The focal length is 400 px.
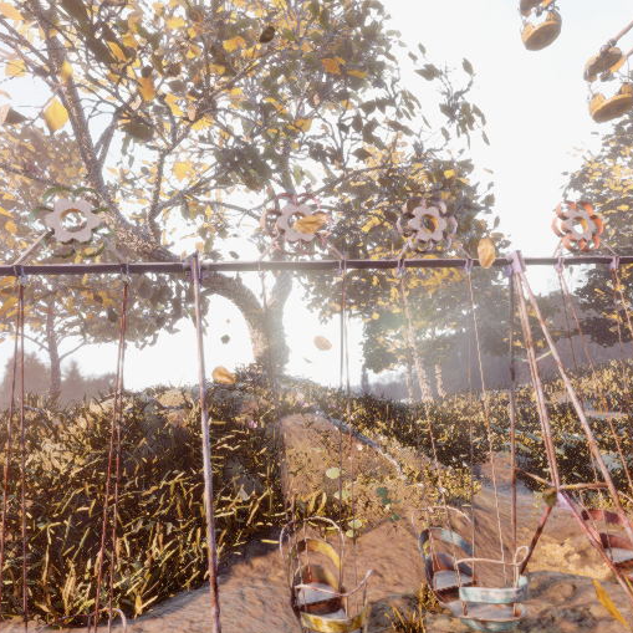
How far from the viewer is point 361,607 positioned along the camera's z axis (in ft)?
25.8

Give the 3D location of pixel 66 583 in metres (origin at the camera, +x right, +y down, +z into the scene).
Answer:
(-4.77, 5.11, 7.12)

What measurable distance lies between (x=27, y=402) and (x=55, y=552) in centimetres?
1457

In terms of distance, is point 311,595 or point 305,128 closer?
point 311,595

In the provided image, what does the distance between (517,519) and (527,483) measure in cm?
511

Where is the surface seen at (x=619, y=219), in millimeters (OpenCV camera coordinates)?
(40492, -12703, 55786)

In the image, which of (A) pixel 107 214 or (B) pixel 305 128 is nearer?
(A) pixel 107 214

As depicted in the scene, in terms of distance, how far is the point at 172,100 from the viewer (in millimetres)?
18396

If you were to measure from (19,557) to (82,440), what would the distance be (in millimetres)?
4606

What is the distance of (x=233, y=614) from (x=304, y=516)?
11.6 ft

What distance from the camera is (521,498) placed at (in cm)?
1426

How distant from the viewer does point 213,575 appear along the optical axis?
14.5 feet

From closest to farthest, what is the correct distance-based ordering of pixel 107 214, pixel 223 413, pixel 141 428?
1. pixel 141 428
2. pixel 223 413
3. pixel 107 214

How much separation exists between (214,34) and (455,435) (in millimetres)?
20983

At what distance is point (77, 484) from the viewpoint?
10.6 meters

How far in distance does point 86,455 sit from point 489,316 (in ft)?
170

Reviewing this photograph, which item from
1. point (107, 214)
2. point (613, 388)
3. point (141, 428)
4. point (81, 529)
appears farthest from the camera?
point (613, 388)

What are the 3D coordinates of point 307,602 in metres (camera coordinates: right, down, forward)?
(-0.17, 5.09, 6.76)

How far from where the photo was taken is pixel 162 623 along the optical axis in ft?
23.1

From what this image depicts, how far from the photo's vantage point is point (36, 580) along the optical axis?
7.43 metres

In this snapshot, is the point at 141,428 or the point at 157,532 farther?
the point at 141,428

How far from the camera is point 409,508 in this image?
1061 cm

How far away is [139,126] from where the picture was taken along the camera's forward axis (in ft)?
47.9
